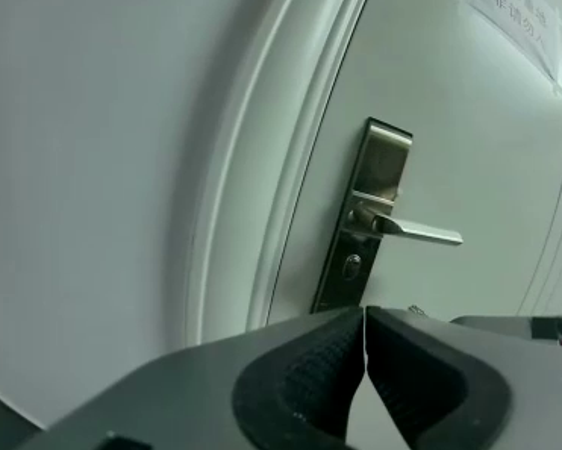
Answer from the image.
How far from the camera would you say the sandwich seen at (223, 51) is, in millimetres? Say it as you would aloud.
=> No sandwich in view
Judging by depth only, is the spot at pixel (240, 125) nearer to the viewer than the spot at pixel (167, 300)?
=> Yes
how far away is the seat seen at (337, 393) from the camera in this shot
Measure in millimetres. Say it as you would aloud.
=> Seat not found
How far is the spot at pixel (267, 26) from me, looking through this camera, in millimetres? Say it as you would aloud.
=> Two hundred seventeen millimetres
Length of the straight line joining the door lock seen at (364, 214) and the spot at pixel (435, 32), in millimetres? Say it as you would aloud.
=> Three hundred eight millimetres
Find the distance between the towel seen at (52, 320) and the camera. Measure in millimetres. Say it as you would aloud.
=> Towel not visible
